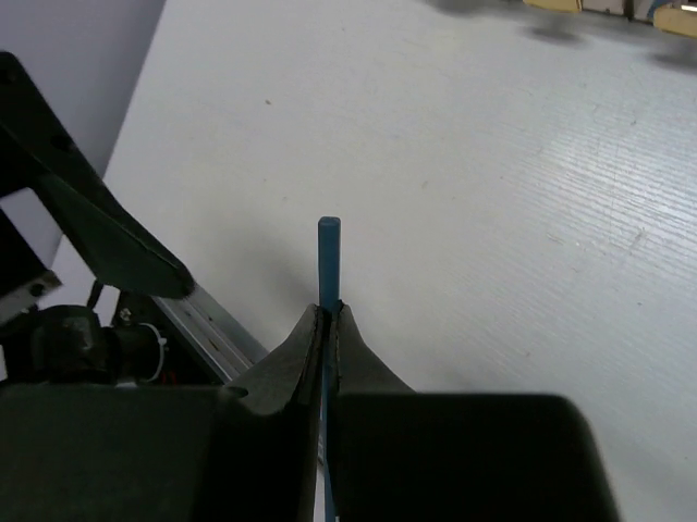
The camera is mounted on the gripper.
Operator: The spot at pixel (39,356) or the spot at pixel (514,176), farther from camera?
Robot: The spot at pixel (39,356).
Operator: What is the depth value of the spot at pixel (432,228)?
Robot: 32.5 centimeters.
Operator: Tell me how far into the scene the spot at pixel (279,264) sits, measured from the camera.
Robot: 40.8 centimeters.
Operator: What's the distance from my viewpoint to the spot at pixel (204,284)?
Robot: 46.5 centimeters.
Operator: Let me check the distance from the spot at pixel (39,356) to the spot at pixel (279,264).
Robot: 21.6 centimeters.
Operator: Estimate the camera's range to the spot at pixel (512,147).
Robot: 29.7 centimeters.
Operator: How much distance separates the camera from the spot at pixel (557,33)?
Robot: 28.5 centimeters.
